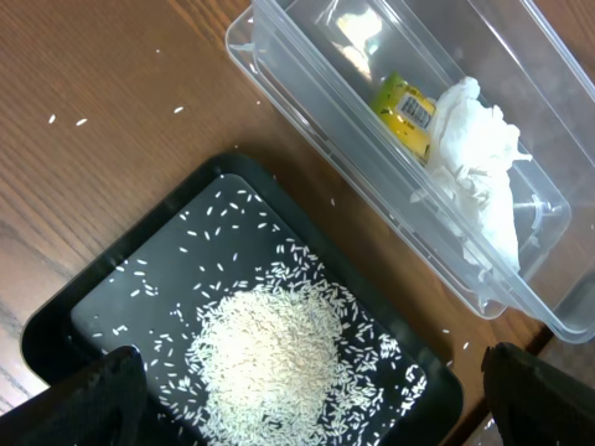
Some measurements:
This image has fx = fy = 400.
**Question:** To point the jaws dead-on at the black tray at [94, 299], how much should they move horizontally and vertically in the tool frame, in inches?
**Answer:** Shift 6.0 in to the left and 3.9 in down.

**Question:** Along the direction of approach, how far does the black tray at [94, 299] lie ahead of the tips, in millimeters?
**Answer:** Estimated 158 mm.

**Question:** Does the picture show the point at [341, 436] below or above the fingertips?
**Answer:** In the picture, the point at [341, 436] is below the fingertips.

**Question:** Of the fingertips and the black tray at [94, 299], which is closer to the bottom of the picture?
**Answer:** The fingertips are closer to the bottom edge than the black tray at [94, 299].

